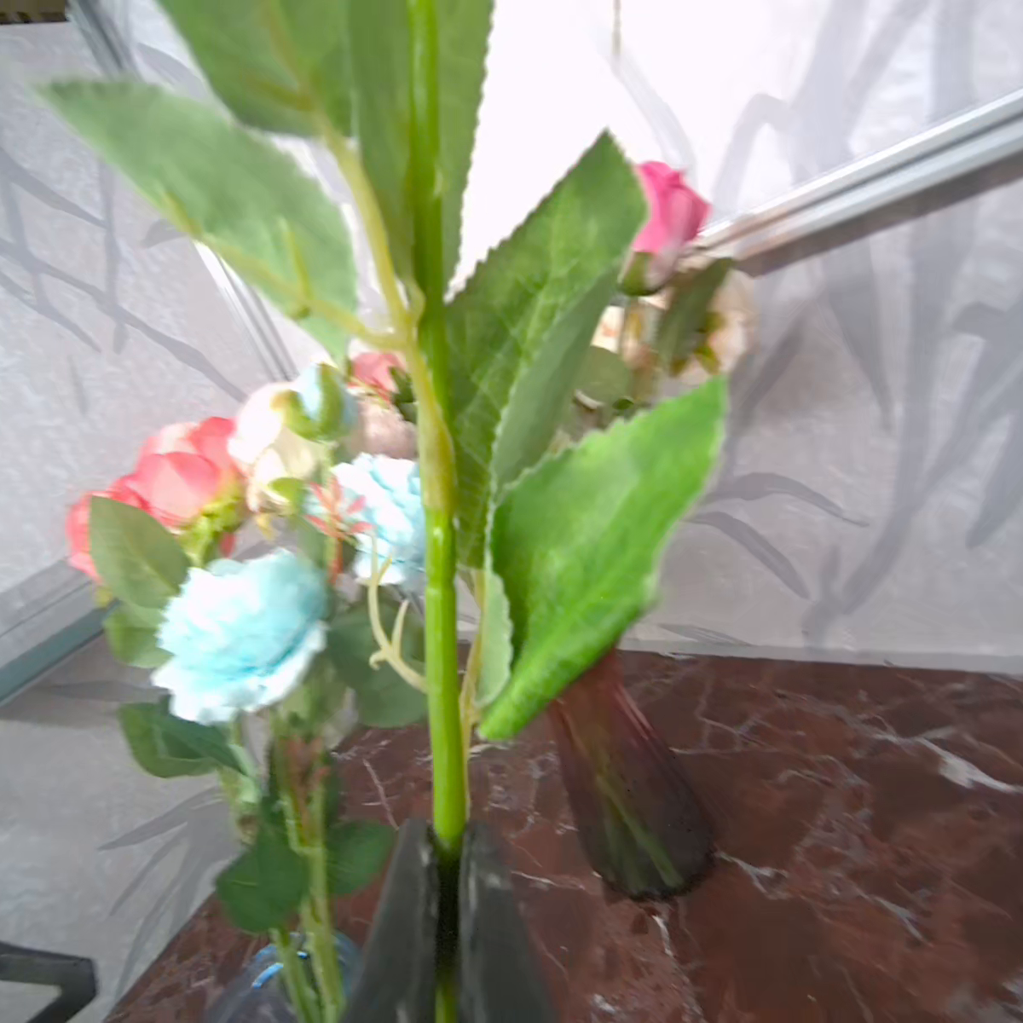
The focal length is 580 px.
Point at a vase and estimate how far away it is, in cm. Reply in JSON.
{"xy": [639, 815], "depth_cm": 42.4}
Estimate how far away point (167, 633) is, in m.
0.223
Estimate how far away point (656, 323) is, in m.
0.327
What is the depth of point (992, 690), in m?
0.462
